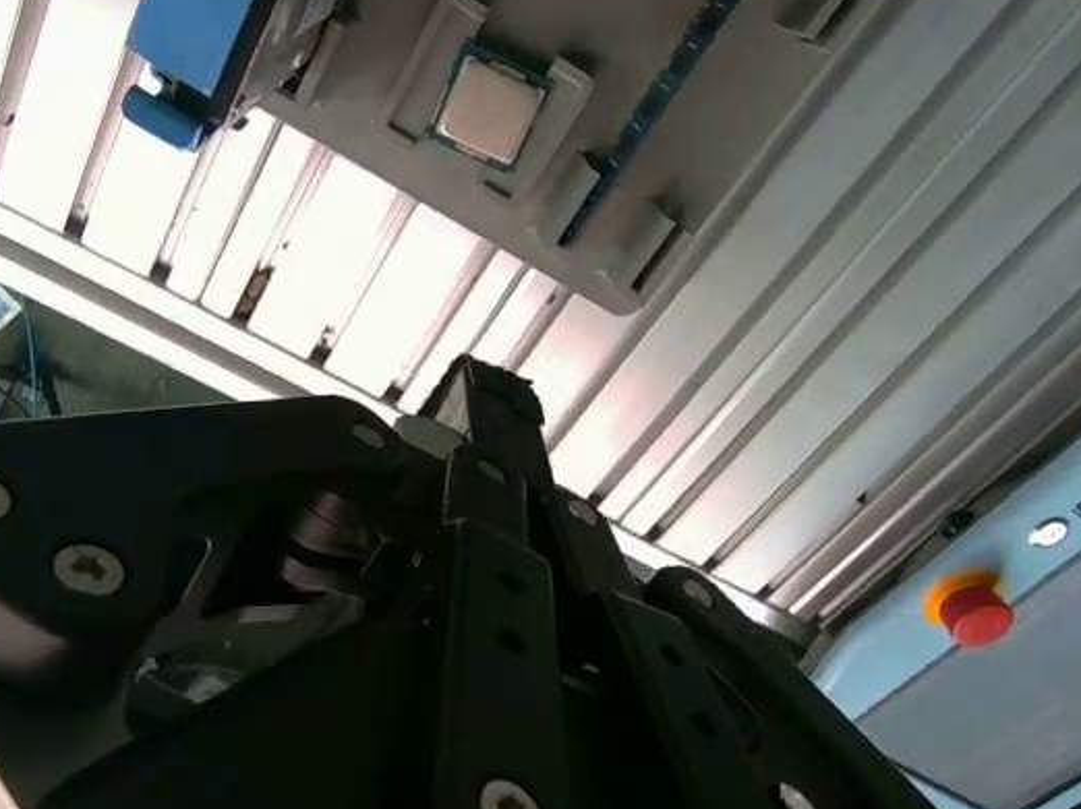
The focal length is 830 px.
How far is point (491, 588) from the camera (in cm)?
9.0
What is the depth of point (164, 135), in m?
0.180
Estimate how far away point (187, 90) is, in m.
0.180
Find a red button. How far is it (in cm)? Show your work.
Location: (978, 617)
Endpoints: (960, 590), (996, 643)
Apparent span = √((996 − 960)² + (643 − 590)²) = 64 px
Actual span ≈ 3.0 cm
Distance = focal length × actual span ÷ apparent span = 830 × 3.0 ÷ 64 = 38.9 cm
